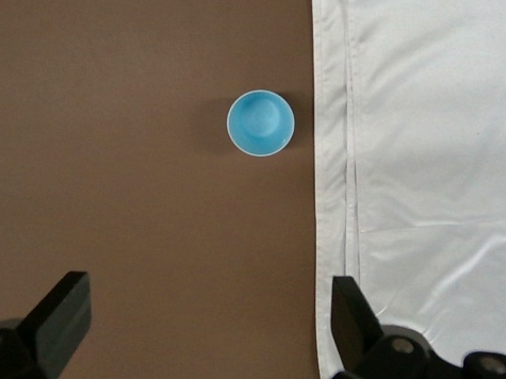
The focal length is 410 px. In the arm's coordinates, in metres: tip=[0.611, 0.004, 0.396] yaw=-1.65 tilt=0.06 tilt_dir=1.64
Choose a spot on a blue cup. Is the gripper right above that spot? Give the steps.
Blue cup: pixel (261, 122)
Where the gripper would land: (247, 155)
Gap right in the picture ≈ 0.020 m
Gap up in the picture ≈ 0.045 m
Picture right, in the arm's axes = (cos(yaw), sin(yaw)) = (cos(-1.65), sin(-1.65)) = (-0.079, -0.997)
Picture up, in the arm's axes = (-sin(yaw), cos(yaw)) = (0.997, -0.079)
Move = gap right * picture right + gap up * picture up = 0.020 * (-0.079, -0.997) + 0.045 * (0.997, -0.079) = (0.043, -0.023) m
Goal = tip + move = (0.611, 0.004) + (0.043, -0.023) = (0.654, -0.019) m
Length of the move = sqrt(0.043^2 + (-0.023)^2) = 0.049 m
Lined up (within 0.02 m)? 0.049 >= 0.02, so no
